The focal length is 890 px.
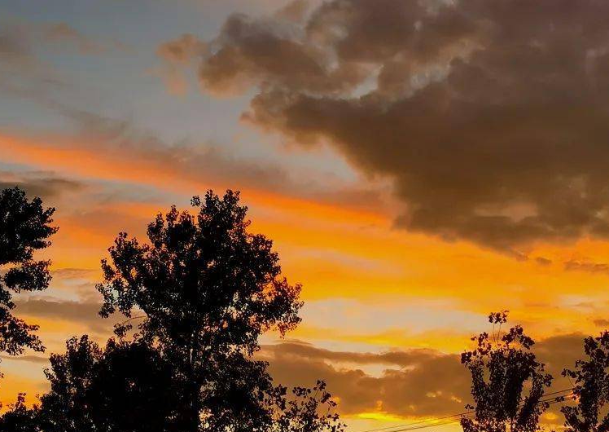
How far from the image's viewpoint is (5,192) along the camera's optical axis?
1994 inches

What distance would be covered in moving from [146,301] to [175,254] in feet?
9.07

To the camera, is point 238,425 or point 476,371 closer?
point 238,425

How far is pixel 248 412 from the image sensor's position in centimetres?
4454

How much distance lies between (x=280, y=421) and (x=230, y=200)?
1552cm

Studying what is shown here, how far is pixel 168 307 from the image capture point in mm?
45334

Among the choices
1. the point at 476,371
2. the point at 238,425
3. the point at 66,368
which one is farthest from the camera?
the point at 66,368

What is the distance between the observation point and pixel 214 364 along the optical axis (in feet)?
146

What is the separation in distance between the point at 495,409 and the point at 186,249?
20095 mm

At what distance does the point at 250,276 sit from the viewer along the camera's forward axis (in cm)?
4604

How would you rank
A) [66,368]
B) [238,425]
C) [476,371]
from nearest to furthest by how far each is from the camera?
[238,425] → [476,371] → [66,368]

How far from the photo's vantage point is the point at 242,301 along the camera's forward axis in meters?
45.9

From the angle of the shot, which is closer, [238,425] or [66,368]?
[238,425]

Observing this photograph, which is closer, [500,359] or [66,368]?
[500,359]

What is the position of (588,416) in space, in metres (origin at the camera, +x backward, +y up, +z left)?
(-47.84, -10.98, -15.57)

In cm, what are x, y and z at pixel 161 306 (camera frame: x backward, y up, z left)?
(-4542, -456, 723)

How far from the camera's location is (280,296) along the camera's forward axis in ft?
153

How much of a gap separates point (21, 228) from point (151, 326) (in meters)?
10.5

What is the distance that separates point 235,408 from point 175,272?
7.54 metres

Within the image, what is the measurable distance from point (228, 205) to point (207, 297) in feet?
17.2

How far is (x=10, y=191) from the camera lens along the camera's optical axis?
50.7 meters

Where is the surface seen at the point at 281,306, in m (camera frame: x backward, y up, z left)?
(-46.66, -4.73, 1.21)

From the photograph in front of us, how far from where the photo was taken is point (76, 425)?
6253cm
